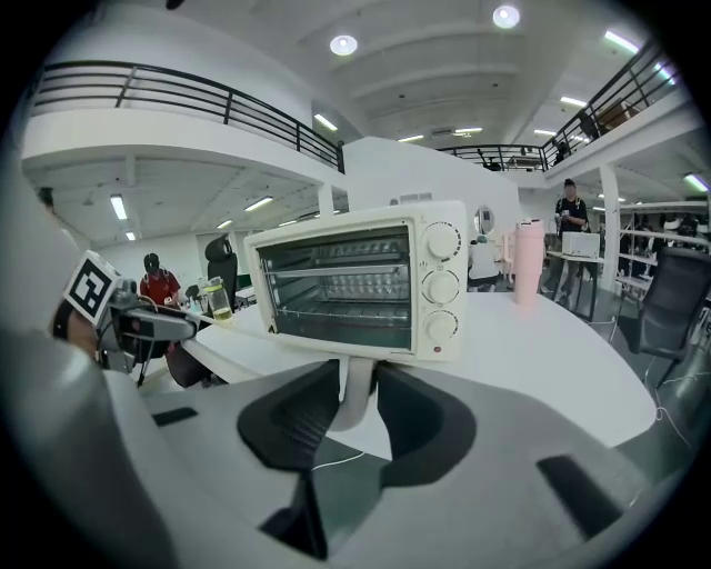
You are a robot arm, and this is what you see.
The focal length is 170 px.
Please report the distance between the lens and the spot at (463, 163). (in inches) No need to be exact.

Seen from the camera, the spot at (463, 163) lies at a depth of 110in.

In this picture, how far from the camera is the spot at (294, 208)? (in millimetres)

Looking through the camera, the spot at (294, 208) is about 5453mm away.

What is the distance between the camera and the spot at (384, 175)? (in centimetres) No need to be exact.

The estimated depth of the spot at (384, 175) from the camera is 356cm.

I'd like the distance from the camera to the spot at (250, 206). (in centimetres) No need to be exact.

Along the camera's viewing axis, the spot at (250, 206) is 387cm out.

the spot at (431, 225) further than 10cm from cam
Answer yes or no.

yes

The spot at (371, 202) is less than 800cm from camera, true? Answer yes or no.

yes

